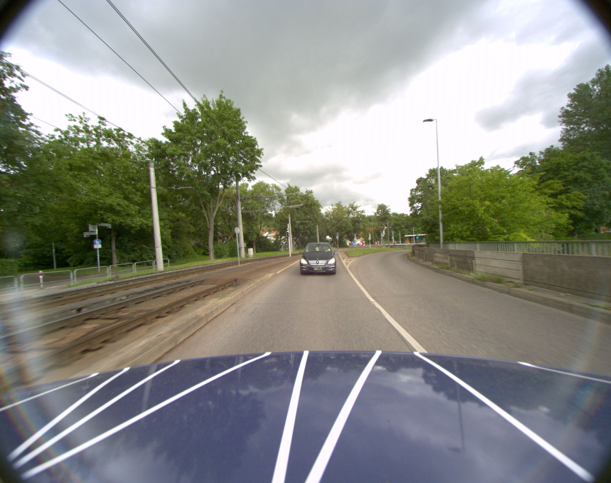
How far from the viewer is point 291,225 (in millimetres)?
41588

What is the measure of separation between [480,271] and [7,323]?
45.0ft

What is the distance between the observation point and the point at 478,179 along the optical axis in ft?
46.5

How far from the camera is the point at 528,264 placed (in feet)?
18.5

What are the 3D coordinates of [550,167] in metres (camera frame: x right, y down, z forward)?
(42.88, -13.41, 37.70)

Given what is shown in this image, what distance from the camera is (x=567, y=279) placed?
4.72 m

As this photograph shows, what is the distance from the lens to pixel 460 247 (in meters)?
12.5

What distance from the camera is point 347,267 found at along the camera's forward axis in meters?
15.1

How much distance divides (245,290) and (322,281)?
4.04 m

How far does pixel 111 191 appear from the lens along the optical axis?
1795cm

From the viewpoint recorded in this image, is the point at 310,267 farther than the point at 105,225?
No

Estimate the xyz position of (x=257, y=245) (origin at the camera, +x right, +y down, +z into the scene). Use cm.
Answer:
(-1061, 41, 4581)

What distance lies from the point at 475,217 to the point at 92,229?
91.8 feet

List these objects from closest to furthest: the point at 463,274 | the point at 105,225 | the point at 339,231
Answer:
the point at 463,274, the point at 105,225, the point at 339,231

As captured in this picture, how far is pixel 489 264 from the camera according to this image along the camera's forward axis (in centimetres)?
711

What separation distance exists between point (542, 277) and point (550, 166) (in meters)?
51.0

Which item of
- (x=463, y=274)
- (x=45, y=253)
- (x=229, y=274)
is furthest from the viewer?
(x=45, y=253)

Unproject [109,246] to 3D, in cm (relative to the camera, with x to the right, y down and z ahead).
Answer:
(-1810, 19, 1972)

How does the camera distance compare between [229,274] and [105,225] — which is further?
[105,225]

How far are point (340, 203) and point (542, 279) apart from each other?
67.7 metres

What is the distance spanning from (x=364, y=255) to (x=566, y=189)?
1537 inches

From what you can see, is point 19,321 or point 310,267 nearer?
point 19,321

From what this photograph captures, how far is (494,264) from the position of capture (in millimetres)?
6926
